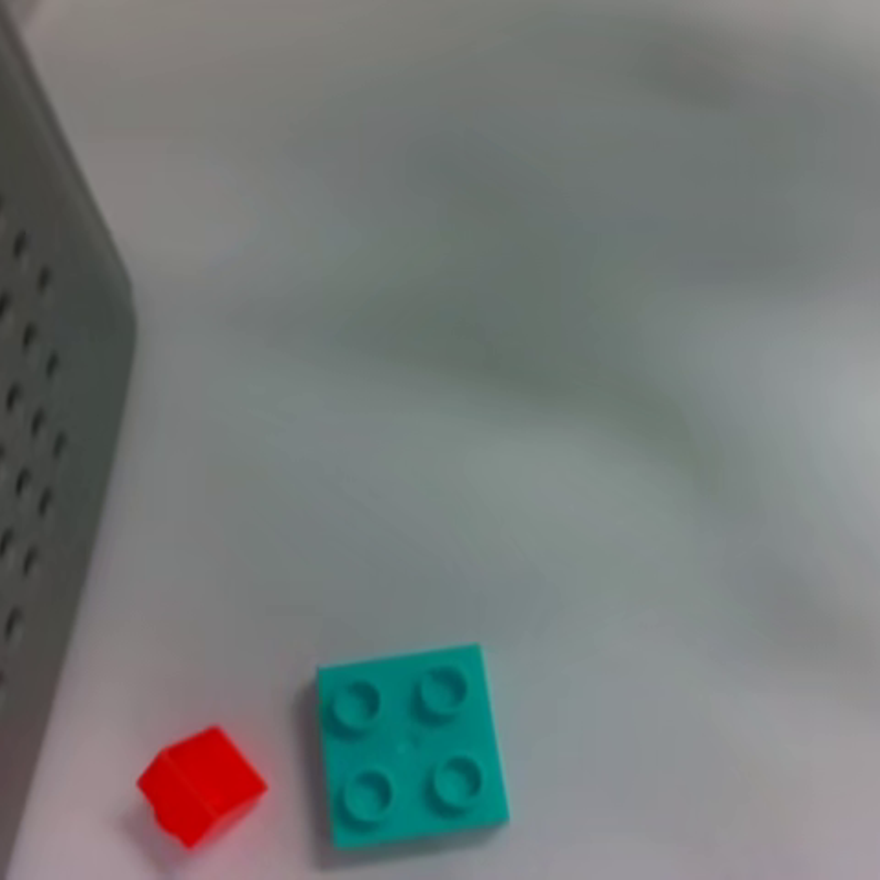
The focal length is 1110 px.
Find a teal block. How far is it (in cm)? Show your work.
Pixel: (409, 741)
Endpoints: (393, 657), (422, 842)
Apparent size = √((422 − 393)² + (842 − 657)²) = 187 px
Physical size ≈ 3.2 cm
Distance = focal length × physical size ÷ apparent size = 1110 × 3.2 ÷ 187 = 19.0 cm
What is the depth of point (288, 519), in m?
0.22
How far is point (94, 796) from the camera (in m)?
0.21
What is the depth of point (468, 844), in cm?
20.2
